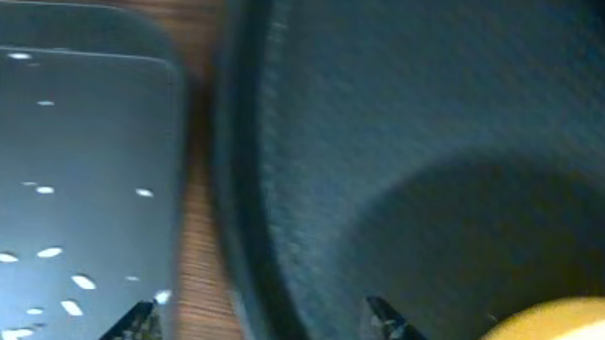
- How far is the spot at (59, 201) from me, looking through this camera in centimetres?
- 18.3 cm.
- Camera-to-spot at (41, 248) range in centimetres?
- 18.5 cm.
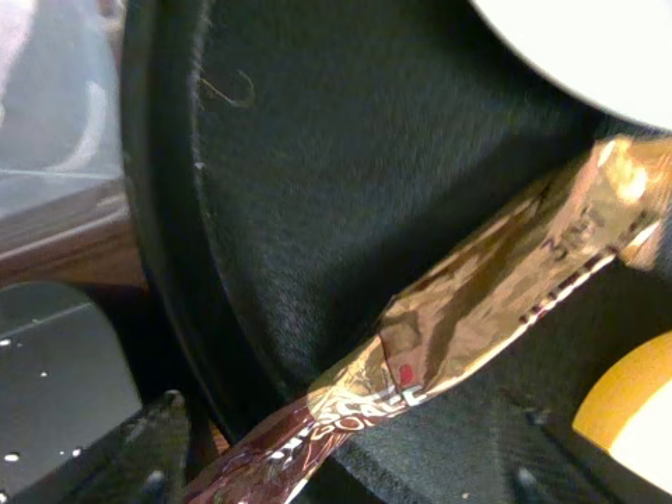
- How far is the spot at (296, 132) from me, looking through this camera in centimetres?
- 15.8 cm.
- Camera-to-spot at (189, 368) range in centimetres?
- 15.0 cm.
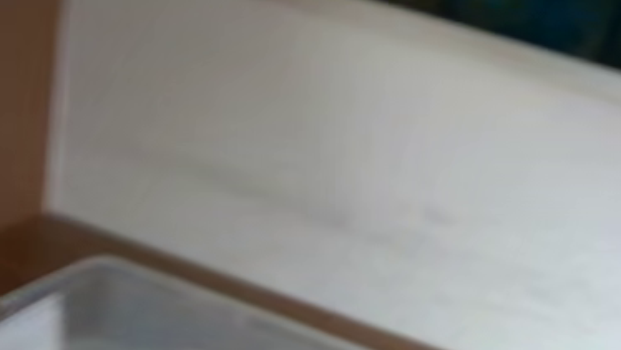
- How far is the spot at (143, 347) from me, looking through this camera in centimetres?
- 53.7 cm.
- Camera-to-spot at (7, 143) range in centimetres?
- 71.9 cm.
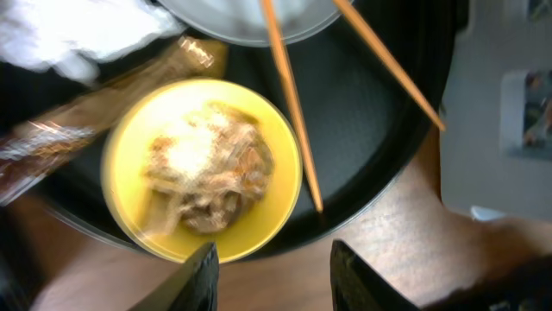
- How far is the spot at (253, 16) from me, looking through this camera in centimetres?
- 21.2 cm.
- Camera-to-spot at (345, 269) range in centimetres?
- 7.5 cm.
